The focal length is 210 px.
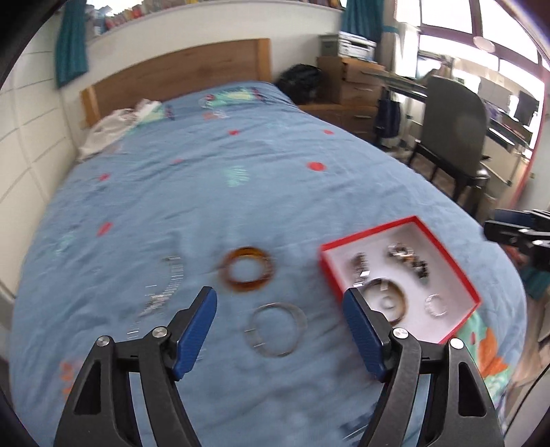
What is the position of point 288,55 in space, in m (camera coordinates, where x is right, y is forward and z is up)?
(0.085, 1.309, 1.508)

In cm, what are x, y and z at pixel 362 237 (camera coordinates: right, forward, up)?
(13.2, 31.4, -0.6)

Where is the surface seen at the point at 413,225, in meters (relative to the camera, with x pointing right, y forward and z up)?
(0.249, 0.333, 0.015)

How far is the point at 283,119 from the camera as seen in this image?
829 mm

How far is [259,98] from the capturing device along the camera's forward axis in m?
1.092

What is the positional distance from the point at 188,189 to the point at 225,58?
1.417 meters

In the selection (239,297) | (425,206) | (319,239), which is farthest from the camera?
(425,206)

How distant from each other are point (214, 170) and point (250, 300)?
37.4 cm

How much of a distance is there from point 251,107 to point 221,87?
1.289ft

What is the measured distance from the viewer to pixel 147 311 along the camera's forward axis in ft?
0.833

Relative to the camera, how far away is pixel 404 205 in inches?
15.60

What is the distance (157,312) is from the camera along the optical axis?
25.5 cm

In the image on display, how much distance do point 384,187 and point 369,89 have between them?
5.088 ft

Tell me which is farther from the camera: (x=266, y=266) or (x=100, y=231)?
(x=100, y=231)

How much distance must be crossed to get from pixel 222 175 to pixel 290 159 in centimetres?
19.1

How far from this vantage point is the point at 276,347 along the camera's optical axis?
0.229 metres

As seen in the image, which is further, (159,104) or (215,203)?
(159,104)

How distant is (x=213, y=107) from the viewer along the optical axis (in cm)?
102.3

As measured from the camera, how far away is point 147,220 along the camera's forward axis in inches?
15.23

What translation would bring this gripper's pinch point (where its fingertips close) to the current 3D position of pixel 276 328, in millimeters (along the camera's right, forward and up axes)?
(-3, 115, -83)

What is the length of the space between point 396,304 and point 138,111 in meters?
1.496

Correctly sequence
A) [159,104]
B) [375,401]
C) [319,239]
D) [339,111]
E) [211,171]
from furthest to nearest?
[339,111]
[159,104]
[211,171]
[319,239]
[375,401]

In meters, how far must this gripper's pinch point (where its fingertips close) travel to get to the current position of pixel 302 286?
0.159

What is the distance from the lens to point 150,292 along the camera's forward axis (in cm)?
27.4

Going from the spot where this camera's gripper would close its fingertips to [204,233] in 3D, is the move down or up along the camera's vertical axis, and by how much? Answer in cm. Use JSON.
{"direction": "up", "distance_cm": 3.6}

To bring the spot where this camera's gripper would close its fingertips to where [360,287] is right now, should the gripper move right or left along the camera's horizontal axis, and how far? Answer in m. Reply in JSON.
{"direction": "right", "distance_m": 0.117}
